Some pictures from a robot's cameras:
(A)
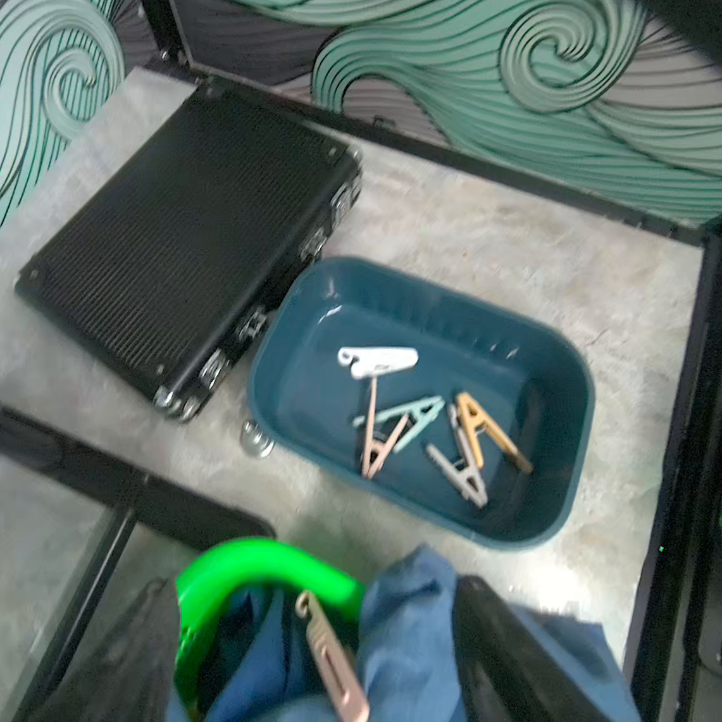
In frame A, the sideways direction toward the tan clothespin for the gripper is right.
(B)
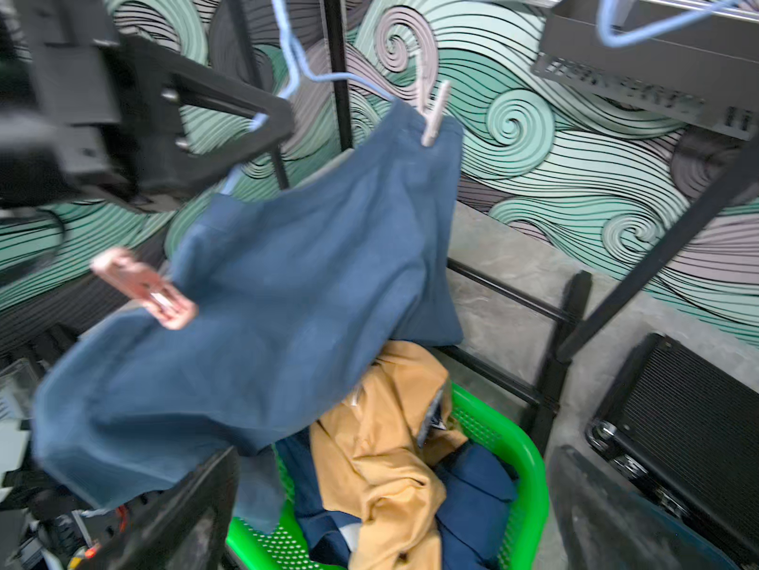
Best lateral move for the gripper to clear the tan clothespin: right.
